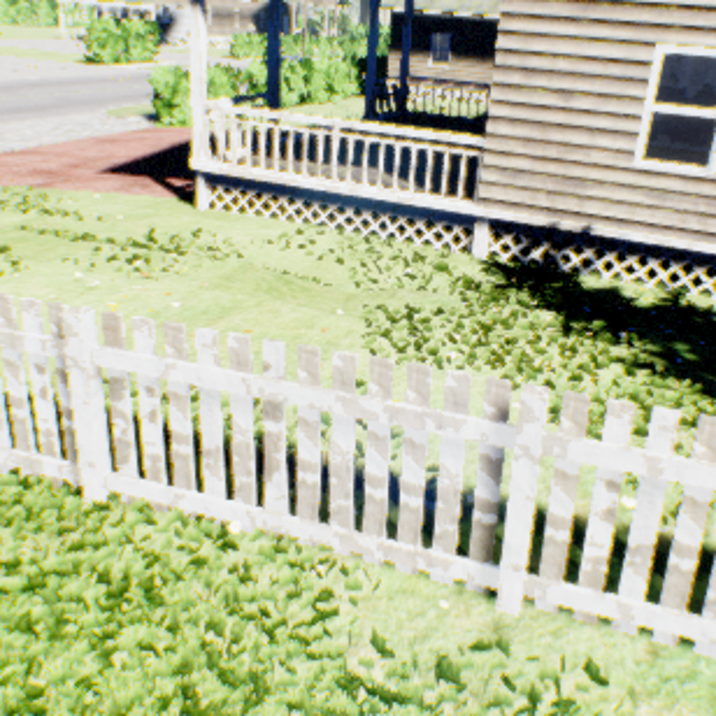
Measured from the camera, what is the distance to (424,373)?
353 cm

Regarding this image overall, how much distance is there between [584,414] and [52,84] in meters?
36.4

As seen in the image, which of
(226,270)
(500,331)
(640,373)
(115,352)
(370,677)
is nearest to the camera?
(370,677)

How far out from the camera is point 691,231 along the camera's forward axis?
9.84 meters

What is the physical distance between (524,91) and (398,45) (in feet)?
89.9

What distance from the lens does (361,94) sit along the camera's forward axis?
1548 inches

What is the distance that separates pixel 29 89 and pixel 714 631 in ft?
115

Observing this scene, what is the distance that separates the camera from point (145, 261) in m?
8.79

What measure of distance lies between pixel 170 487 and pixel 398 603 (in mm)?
1462

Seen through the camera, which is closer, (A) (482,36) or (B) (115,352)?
(B) (115,352)

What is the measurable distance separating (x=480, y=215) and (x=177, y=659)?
855 centimetres

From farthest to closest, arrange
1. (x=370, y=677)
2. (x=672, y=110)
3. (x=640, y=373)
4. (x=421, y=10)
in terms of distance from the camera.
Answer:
(x=421, y=10), (x=672, y=110), (x=640, y=373), (x=370, y=677)

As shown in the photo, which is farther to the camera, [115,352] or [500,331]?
[500,331]

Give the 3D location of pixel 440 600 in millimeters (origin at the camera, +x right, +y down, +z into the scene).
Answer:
(414, 1180, 3767)

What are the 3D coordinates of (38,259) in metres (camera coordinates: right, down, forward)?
(-3.72, -1.19, 8.78)

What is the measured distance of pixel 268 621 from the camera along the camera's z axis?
144 inches

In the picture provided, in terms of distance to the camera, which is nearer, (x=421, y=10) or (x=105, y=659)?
(x=105, y=659)

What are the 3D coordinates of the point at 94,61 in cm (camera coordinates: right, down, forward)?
(-1580, -1794, 4403)

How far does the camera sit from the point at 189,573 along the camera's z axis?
3.92 meters

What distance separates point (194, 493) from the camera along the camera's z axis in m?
4.31

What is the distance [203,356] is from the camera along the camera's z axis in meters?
3.95

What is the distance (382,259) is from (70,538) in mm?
7287

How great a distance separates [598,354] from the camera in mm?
6652
